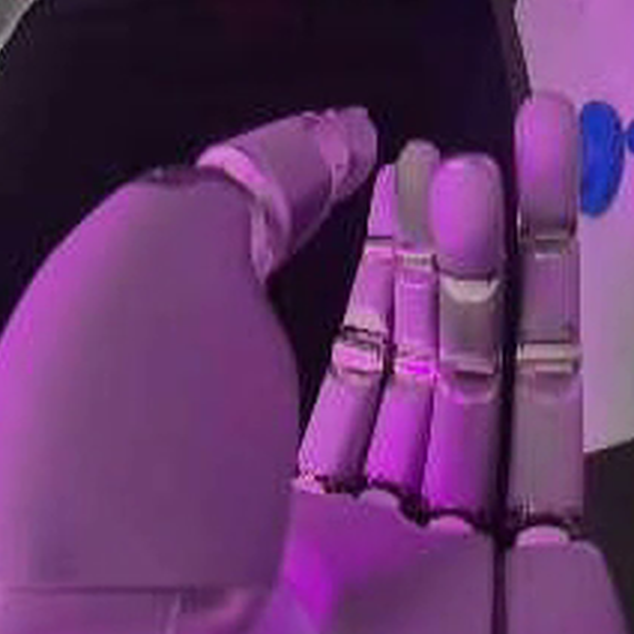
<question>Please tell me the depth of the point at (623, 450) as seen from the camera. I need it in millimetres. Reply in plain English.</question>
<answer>The camera sees the point at (623, 450) at a depth of 191 mm.</answer>
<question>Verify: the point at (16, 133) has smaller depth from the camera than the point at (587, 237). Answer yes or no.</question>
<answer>no</answer>
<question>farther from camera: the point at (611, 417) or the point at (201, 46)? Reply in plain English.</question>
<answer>Between the point at (611, 417) and the point at (201, 46), the greater distance from the camera belongs to the point at (201, 46).</answer>
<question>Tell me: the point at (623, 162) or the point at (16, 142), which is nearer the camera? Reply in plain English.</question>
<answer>In the depth comparison of the point at (623, 162) and the point at (16, 142), the closer one is the point at (623, 162).</answer>
